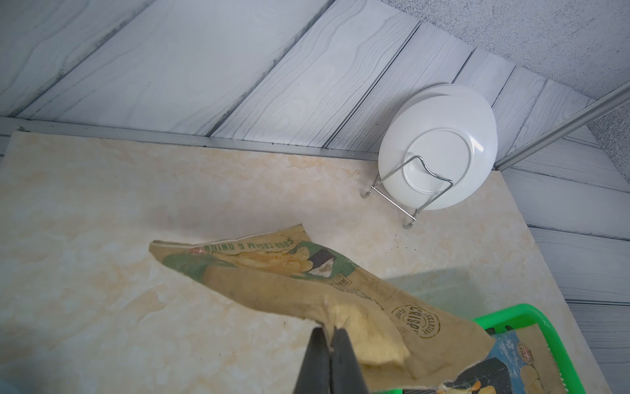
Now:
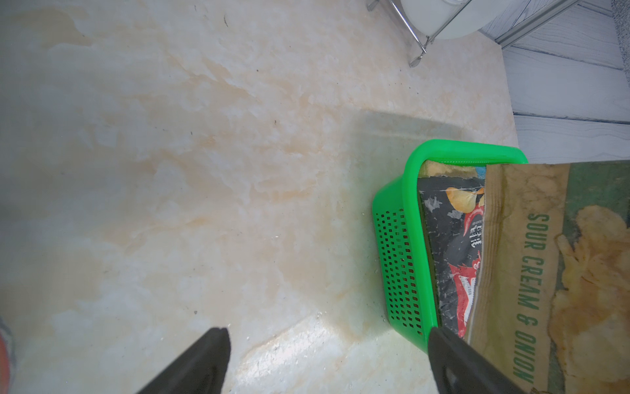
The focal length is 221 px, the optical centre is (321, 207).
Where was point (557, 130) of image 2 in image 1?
[584, 245]
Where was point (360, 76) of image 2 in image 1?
[358, 255]
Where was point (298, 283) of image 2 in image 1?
out of view
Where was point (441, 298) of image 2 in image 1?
out of view
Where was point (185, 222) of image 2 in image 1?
out of view
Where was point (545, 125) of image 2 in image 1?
[570, 240]
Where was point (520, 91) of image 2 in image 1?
[532, 206]
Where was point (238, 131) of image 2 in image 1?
[256, 339]
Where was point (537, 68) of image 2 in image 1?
[542, 187]
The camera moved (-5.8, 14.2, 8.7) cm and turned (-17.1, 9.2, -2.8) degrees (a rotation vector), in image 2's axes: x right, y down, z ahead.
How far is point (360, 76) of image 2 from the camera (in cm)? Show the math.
Same point in image 1: (358, 255)
Lens distortion: small, but non-square pixels can throw off triangulation
Estimated depth ≈ 32.5 cm
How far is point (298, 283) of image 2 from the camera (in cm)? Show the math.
Same point in image 1: out of view, so can't triangulate
Estimated depth ≈ 24.6 cm
